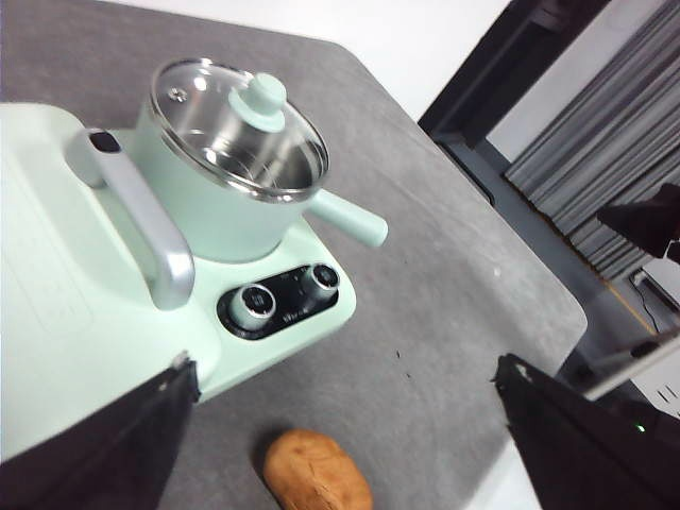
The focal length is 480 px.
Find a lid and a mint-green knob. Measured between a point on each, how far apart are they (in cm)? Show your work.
Lid: pixel (227, 119), depth ≈ 38.9 cm
Mint-green knob: pixel (258, 103), depth ≈ 37.8 cm
Gap in the image plane ≈ 2.8 cm
Depth gap = 38.9 − 37.8 = 1.1 cm
Total distance = √(gap in the image plane² + depth gap²) = √(2.8² + 1.1²) = 3.0 cm
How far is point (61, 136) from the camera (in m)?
0.364
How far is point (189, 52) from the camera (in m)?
0.708
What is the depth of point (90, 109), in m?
0.522
